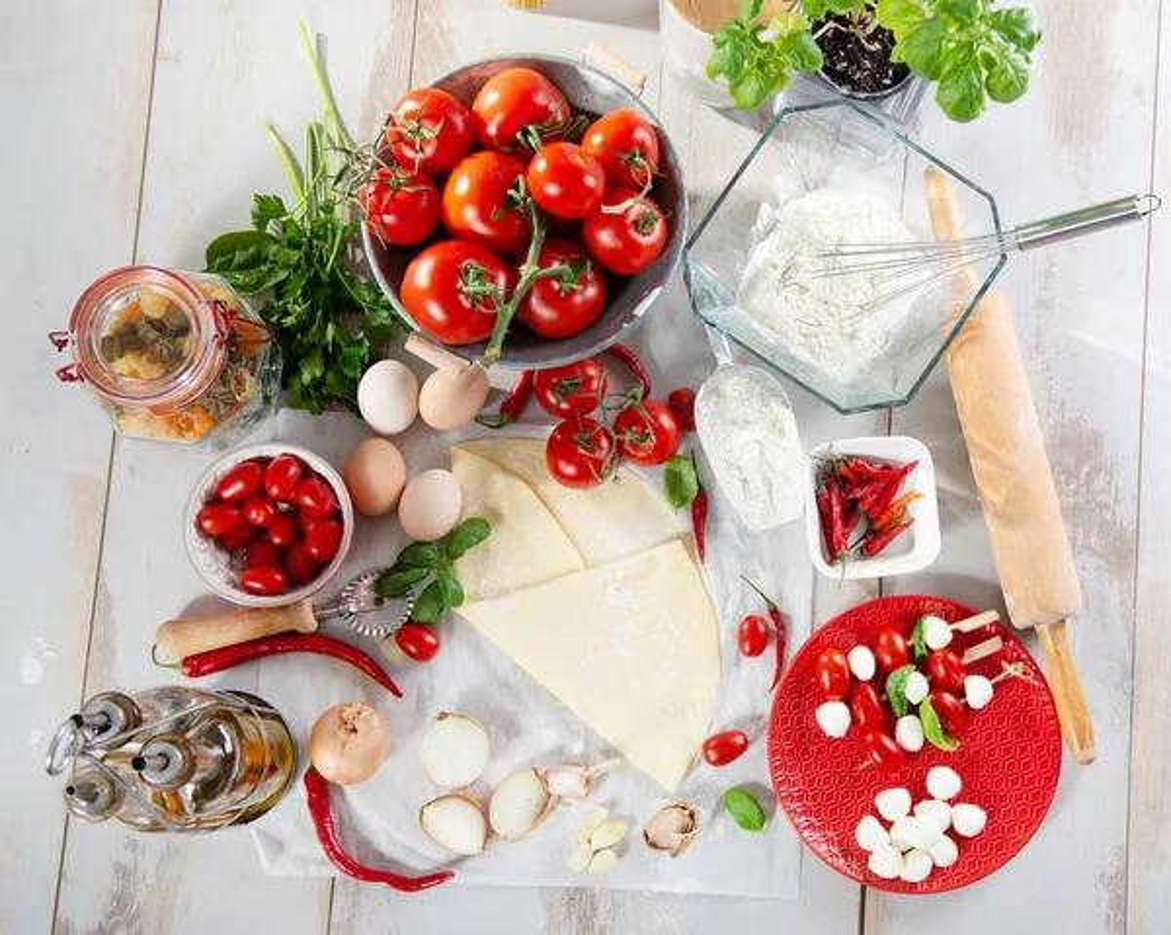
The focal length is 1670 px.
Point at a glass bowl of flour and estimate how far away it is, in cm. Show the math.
Pixel: (830, 291)
Edges: (771, 123), (908, 401)
Size in the image = √((908 − 771)² + (401 − 123)²) = 310 px
Real size ≈ 21.8 cm
Depth = focal length × real size / size in the image = 1670 × 21.8 / 310 = 117.4 cm
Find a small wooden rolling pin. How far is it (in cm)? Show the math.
Pixel: (1015, 477)
Edges: (939, 172), (1086, 764)
Size in the image = √((1086 − 939)² + (764 − 172)²) = 610 px
Real size ≈ 43.9 cm
Depth = focal length × real size / size in the image = 1670 × 43.9 / 610 = 120.2 cm
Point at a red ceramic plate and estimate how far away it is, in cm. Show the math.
Pixel: (980, 760)
Edges: (769, 744), (1058, 764)
Size in the image = √((1058 − 769)² + (764 − 744)²) = 290 px
Real size ≈ 21.1 cm
Depth = focal length × real size / size in the image = 1670 × 21.1 / 290 = 121.5 cm
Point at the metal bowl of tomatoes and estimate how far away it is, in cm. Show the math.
Pixel: (512, 246)
Edges: (363, 203), (680, 246)
Size in the image = √((680 − 363)² + (246 − 203)²) = 320 px
Real size ≈ 21.2 cm
Depth = focal length × real size / size in the image = 1670 × 21.2 / 320 = 110.6 cm
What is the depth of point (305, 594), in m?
1.182
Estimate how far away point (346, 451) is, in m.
1.240
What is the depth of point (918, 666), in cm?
122.3
